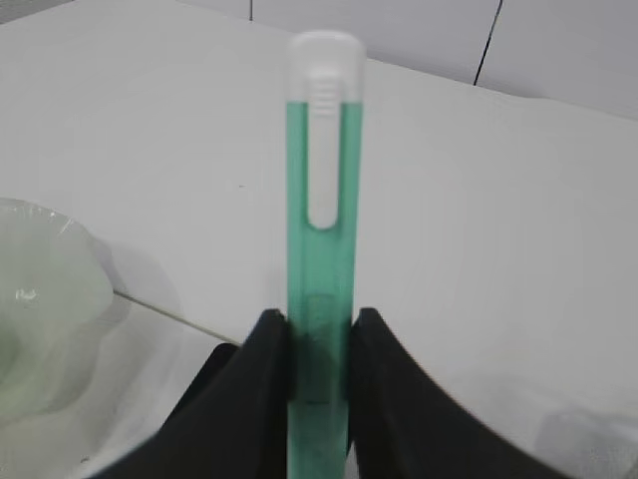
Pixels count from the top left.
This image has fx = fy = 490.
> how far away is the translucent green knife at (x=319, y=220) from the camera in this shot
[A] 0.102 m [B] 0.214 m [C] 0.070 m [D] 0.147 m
A
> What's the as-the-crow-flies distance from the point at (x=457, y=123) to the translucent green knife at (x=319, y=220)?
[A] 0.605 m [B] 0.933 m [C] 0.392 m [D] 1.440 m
A
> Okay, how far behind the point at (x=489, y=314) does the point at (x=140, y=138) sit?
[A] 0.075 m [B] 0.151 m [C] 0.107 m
B
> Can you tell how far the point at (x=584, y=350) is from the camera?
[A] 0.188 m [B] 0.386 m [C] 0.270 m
B
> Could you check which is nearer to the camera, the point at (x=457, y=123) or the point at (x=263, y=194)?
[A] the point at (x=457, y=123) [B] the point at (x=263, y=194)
B
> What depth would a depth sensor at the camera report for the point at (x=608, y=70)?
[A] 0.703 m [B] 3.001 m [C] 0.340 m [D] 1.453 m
A
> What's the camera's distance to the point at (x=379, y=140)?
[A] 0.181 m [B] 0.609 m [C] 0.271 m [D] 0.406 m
B
